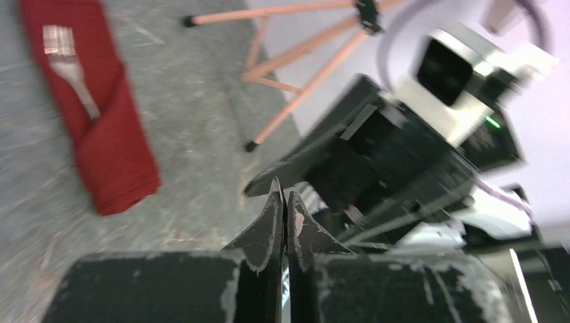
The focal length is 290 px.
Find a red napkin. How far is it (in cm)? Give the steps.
Pixel: (115, 164)
Endpoints: (60, 109), (128, 84)
Size in the image = sqrt((128 - 60)^2 + (109 - 84)^2) = 72 px
Real size ≈ 8.1 cm
Distance = focal length * real size / size in the image = 290 * 8.1 / 72 = 32.6 cm
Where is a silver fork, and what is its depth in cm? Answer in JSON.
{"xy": [58, 42], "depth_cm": 31.5}
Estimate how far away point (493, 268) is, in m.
0.851
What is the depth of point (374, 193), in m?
0.218
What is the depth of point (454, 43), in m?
0.172
